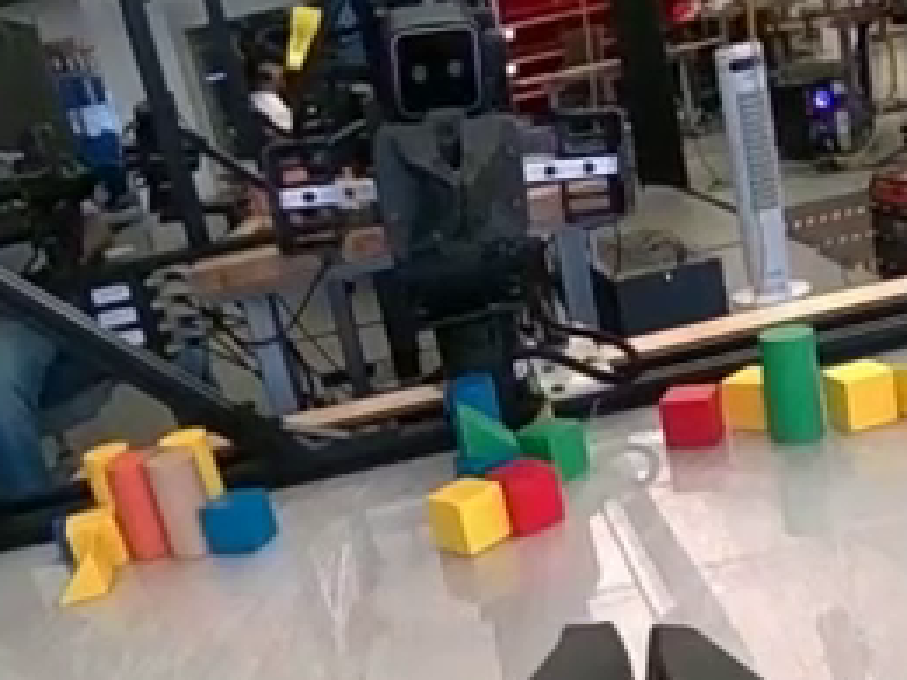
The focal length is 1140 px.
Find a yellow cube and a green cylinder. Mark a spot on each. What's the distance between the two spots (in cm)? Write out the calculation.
Yellow cube: pixel (856, 385), depth ≈ 63.9 cm
Green cylinder: pixel (786, 343), depth ≈ 63.1 cm
Difference across the image ≈ 4.7 cm
Depth difference = 63.9 − 63.1 = 0.8 cm
Distance = √(difference across the image² + depth difference²) = √(4.7² + 0.8²) = 4.8 cm
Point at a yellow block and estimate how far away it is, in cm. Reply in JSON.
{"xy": [469, 524], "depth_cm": 58.8}
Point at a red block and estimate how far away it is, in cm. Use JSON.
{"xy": [525, 476], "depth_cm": 60.5}
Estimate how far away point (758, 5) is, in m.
4.485
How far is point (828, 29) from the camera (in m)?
4.661
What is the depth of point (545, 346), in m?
0.759
